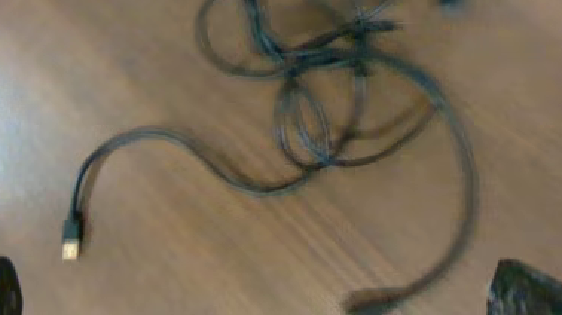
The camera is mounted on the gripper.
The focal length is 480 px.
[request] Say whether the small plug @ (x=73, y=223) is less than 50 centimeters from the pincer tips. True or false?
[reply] true
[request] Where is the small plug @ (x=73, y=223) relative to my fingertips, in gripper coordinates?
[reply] 15.5 centimeters left, 18.6 centimeters down and 25.4 centimeters forward
